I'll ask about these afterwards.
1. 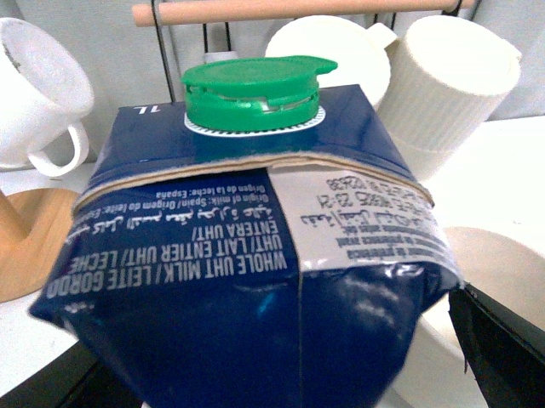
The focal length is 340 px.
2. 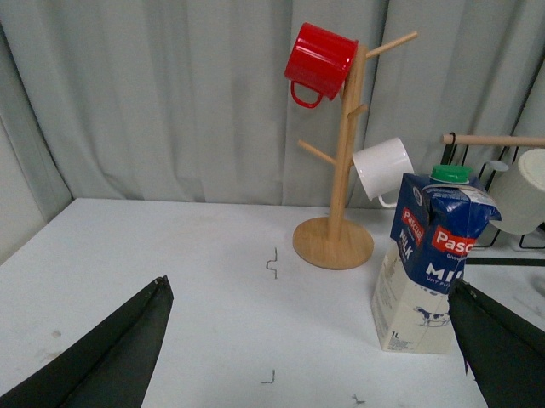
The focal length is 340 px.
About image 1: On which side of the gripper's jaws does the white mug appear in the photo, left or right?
left
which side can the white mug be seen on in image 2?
right
